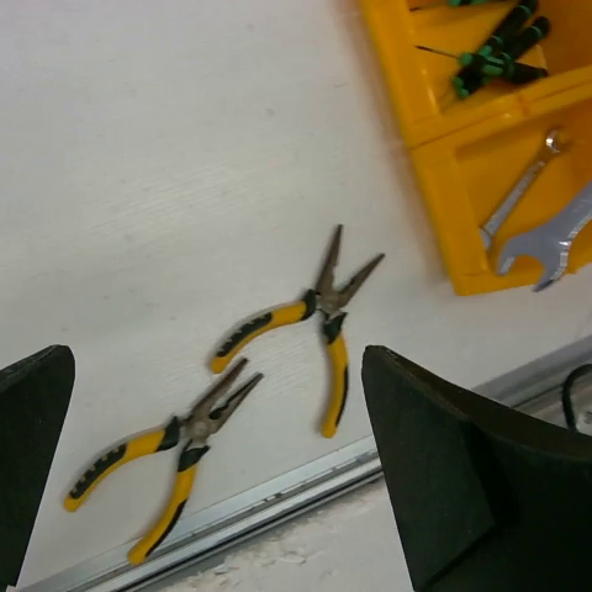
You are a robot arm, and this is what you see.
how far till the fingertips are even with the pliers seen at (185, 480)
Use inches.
Looks like 1.5 in.

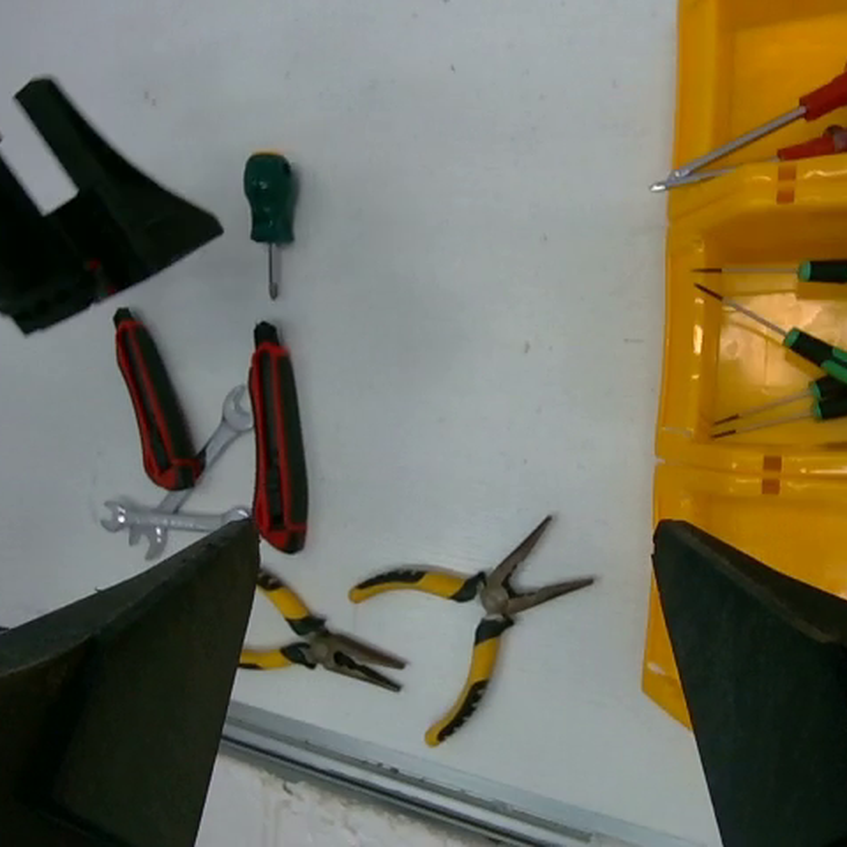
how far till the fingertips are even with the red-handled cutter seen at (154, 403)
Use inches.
Looks like 11.0 in.

